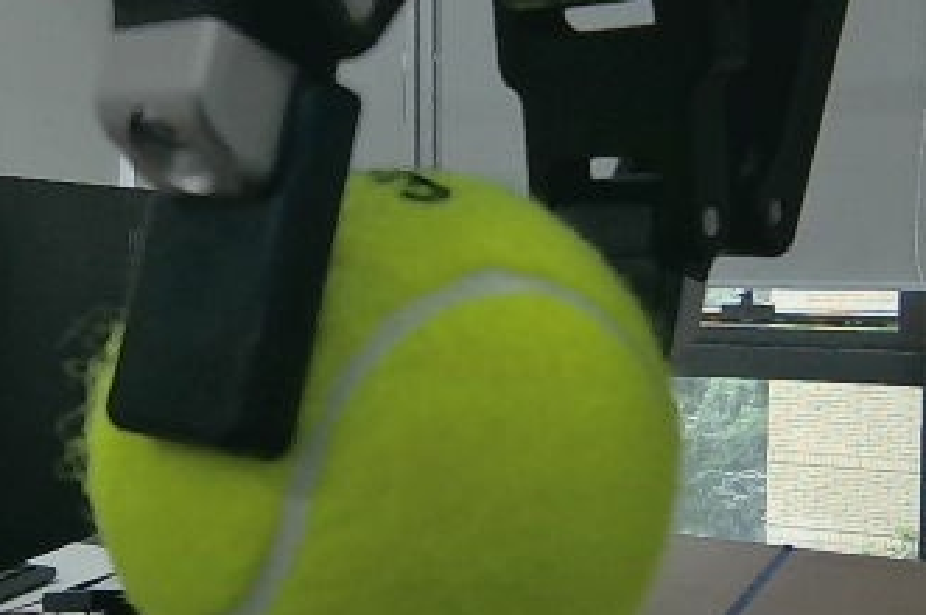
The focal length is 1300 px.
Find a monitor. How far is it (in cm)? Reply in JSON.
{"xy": [54, 241], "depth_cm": 109.4}
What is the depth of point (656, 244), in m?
0.194
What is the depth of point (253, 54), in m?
0.125
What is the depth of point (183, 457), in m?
0.136
